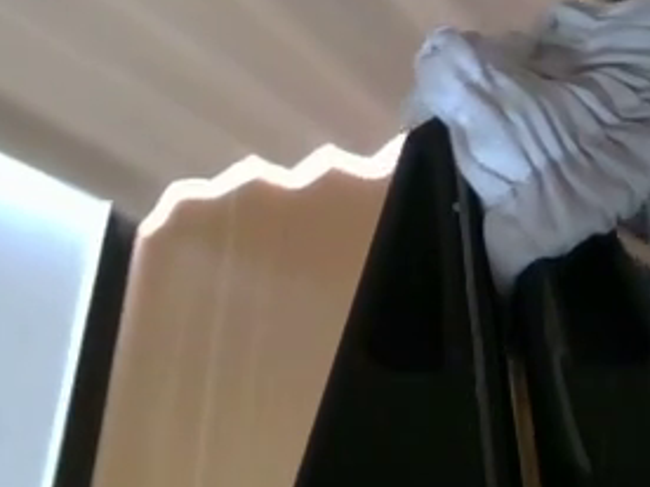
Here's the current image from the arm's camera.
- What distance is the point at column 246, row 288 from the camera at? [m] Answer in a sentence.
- Measured from the camera, the point at column 246, row 288 is 1.68 metres away.
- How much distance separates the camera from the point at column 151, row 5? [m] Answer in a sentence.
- The scene depth at the point at column 151, row 5 is 1.09 metres.
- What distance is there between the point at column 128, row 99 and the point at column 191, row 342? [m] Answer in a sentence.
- The point at column 191, row 342 lies at a distance from the point at column 128, row 99 of about 0.58 metres.
